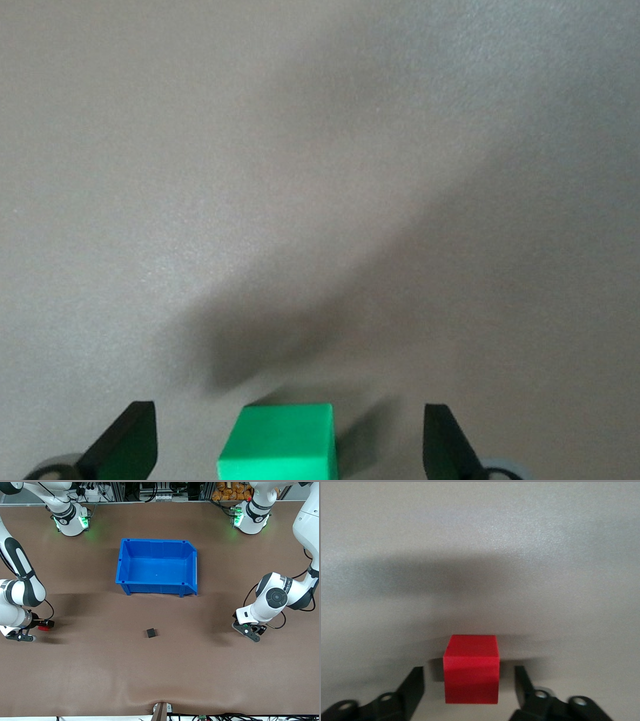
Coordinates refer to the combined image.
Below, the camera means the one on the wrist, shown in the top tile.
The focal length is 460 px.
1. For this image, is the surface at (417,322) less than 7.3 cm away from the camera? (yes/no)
no
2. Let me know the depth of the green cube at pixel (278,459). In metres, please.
Roughly 0.146 m.
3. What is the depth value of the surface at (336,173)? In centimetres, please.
It's roughly 16.7 cm from the lens.
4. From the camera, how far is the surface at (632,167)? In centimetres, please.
About 15.9 cm.
